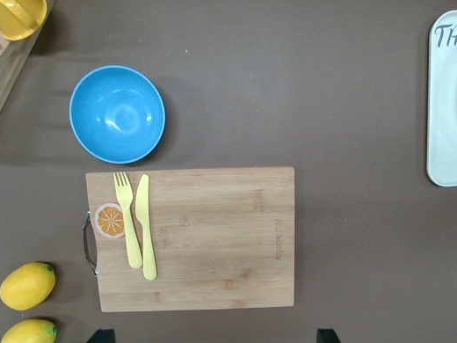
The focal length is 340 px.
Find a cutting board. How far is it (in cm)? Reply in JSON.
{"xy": [222, 222], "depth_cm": 55.1}
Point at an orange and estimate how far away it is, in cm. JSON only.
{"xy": [109, 222], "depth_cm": 54.5}
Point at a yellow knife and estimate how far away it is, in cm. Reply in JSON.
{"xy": [142, 194], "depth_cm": 53.8}
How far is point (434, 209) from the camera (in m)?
0.568
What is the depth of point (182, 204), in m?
0.545
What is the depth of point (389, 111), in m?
0.537
